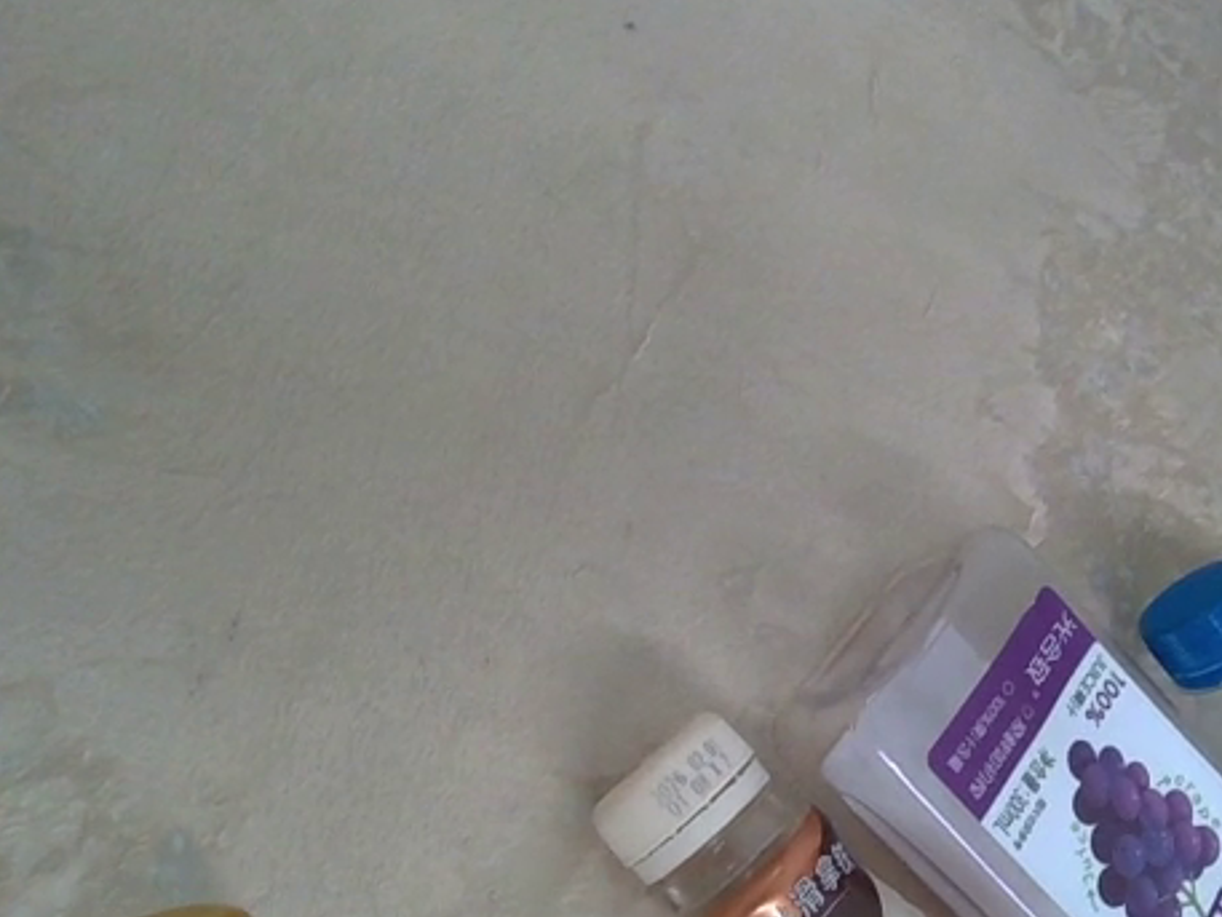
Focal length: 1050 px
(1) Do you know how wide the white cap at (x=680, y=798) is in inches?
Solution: 0.7 inches
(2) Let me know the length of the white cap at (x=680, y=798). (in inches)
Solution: 1.2 inches
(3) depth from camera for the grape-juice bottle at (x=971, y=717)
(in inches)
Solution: 8.1 inches
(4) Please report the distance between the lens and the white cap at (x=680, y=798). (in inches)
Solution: 7.4 inches
